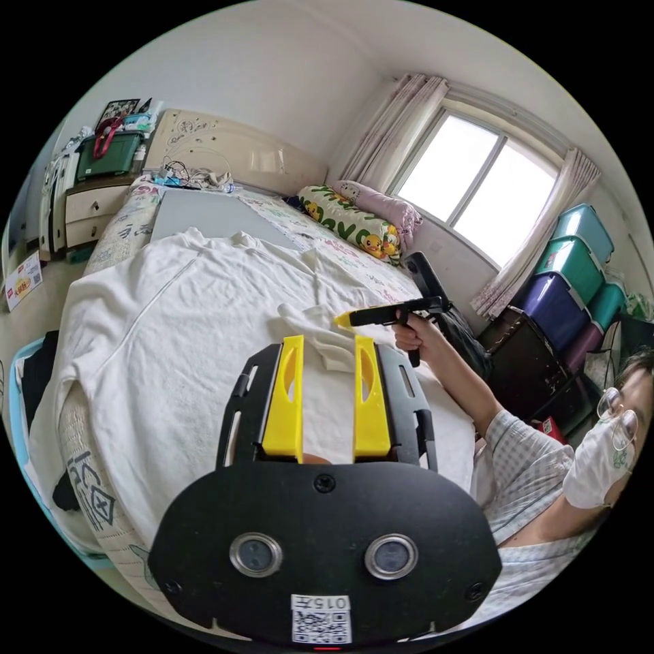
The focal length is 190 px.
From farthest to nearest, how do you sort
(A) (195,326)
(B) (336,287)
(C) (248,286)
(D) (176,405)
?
(B) (336,287), (C) (248,286), (A) (195,326), (D) (176,405)

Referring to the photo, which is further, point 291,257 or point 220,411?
point 291,257

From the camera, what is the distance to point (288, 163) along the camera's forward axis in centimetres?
204.5

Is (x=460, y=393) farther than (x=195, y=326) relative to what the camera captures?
Yes

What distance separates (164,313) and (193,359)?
4.66 inches

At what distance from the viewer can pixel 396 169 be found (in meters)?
1.999

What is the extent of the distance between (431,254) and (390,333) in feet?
6.884

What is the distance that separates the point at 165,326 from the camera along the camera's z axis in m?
0.258

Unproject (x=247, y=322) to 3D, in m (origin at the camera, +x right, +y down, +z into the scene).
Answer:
(-0.161, -0.021, 0.359)

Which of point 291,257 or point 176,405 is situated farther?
point 291,257

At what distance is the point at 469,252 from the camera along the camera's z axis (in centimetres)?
181.8

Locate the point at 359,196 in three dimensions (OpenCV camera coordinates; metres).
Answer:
(0.344, -1.554, 1.846)

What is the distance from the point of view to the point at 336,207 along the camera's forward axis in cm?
182.3

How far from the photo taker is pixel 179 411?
0.627 feet

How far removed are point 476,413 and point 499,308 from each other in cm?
173.6

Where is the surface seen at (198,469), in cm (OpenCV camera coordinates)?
(-15.1, 15.7, 15.7)

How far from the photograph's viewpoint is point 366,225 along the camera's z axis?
167.1 cm

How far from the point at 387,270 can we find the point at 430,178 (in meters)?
1.994

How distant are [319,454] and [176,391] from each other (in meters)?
0.221

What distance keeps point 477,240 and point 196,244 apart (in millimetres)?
2854

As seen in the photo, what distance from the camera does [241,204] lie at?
1189 mm

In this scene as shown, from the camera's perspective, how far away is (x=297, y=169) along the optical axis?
2.193 metres

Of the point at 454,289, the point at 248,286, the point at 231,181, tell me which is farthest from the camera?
the point at 454,289
